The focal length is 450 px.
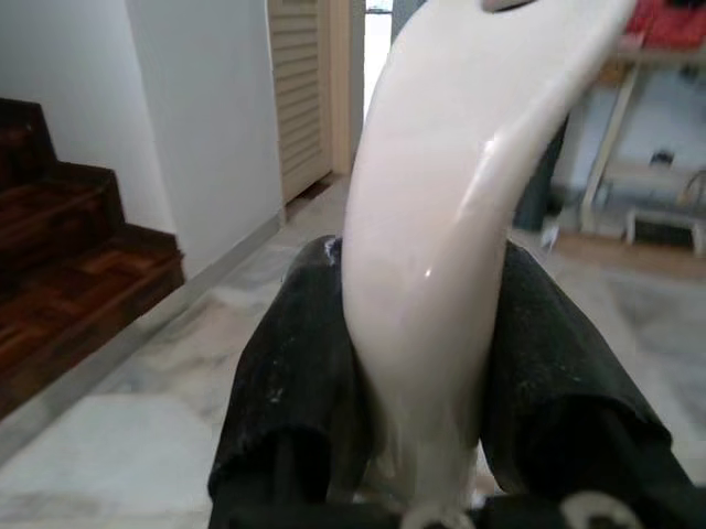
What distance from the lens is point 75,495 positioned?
83.5cm

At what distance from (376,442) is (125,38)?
112.3 centimetres

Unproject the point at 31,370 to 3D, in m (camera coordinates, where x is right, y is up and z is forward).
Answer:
(-0.638, -0.224, 0.882)

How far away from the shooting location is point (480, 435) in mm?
68

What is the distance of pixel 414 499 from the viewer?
0.232ft

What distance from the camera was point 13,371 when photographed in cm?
85.8

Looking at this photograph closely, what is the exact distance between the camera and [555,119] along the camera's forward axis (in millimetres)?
61

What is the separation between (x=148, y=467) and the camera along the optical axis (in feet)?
2.854

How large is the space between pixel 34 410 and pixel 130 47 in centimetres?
78.1

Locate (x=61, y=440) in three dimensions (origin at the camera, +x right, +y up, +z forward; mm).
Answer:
(-599, -373, 911)

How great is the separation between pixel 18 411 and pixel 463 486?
3.553 feet

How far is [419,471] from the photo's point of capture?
0.068 metres

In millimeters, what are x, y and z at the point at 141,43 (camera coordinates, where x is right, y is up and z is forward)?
(-460, 466, 967)

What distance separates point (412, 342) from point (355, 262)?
0.012 metres

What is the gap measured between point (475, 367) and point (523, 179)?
0.084ft

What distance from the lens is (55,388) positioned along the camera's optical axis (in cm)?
93.4

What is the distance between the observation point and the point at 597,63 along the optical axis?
6.2cm

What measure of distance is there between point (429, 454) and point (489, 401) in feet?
0.041
